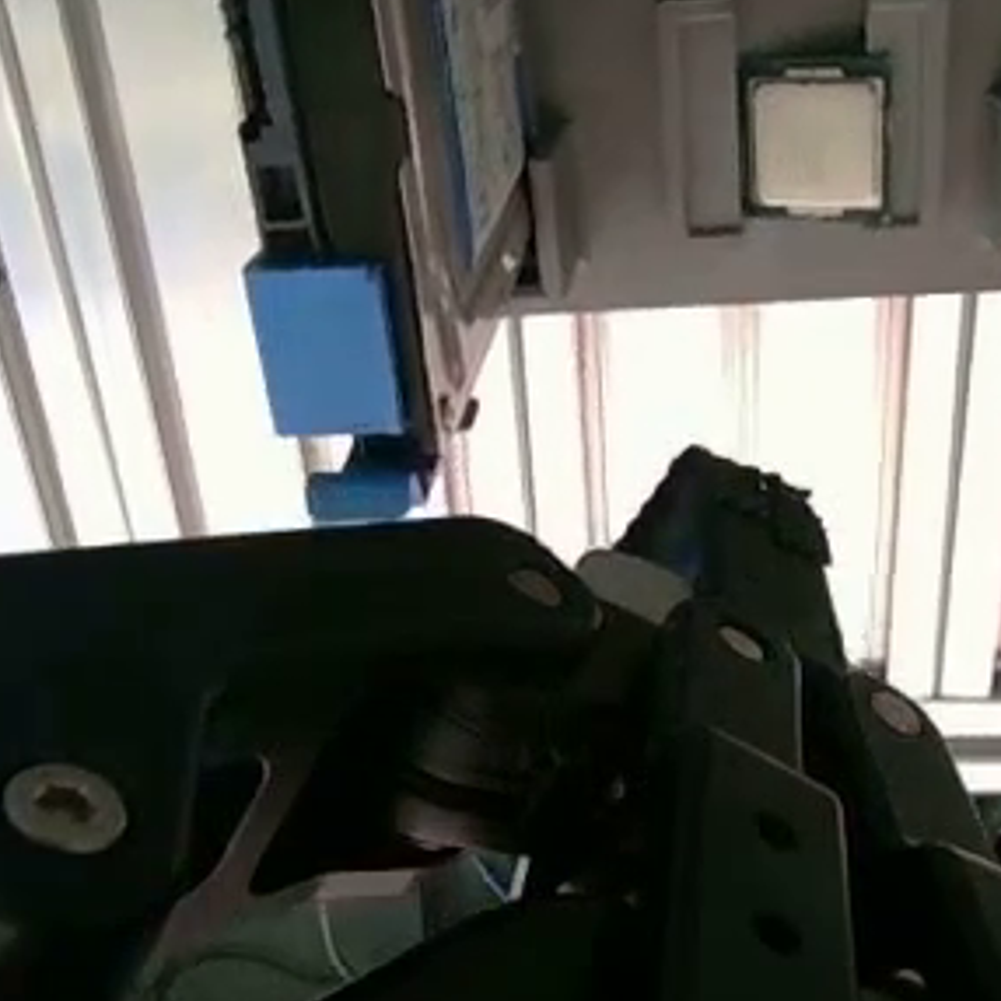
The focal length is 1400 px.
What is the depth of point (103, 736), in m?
0.08
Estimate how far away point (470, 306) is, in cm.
24.1
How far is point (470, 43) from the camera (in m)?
0.25
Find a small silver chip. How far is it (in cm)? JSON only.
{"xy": [813, 120], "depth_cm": 32.2}
